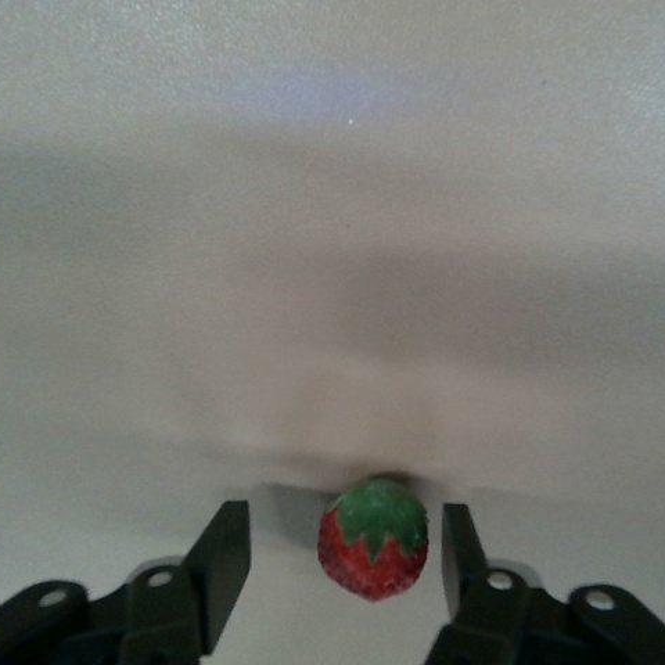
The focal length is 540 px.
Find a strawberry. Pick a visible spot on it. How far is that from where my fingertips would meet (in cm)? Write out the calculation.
Where the fingertips would meet: at (349, 529), depth ~ 16.4 cm
Strawberry: at (373, 527), depth ~ 14.4 cm
Ahead = object depth - fingertip depth = 14.4 - 16.4 = -2.0 cm
Right of the fingertips ~ 0.8 cm
Down from the fingertips ~ -0.8 cm
Distance = sqrt(ahead**2 + right**2 + down**2) = sqrt((-2.0)**2 + 0.8**2 + (-0.8)**2) = 2.3 cm
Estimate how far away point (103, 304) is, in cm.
14.7
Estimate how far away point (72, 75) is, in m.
0.129
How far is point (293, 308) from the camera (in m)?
0.148
